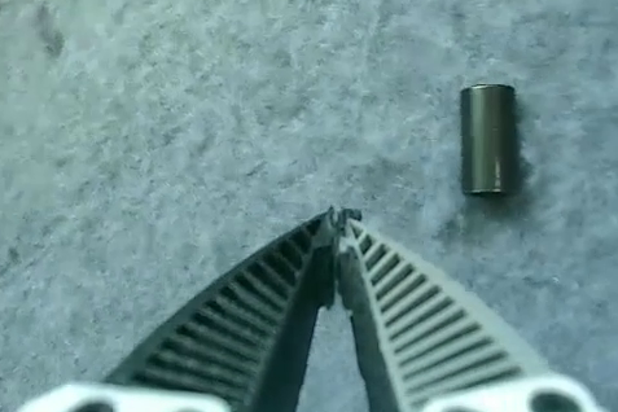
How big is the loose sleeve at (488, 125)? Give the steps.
True size ~ 3.4 cm
Opposite edges: (488, 84), (490, 192)
Size in pixels = sqrt((490 - 488)**2 + (192 - 84)**2) = 108 px
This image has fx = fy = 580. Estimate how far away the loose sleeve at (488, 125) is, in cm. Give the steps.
Distance from the camera = focal length * true size / size in pixels = 580 * 3.4 / 108 = 18.3 cm
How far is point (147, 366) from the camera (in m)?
0.084
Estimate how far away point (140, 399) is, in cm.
7.4
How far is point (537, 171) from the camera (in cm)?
19.2
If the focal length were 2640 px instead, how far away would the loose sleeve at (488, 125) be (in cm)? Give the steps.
Distance from the camera = focal length * true size / size in pixels = 2640 * 3.4 / 108 = 83.1 cm
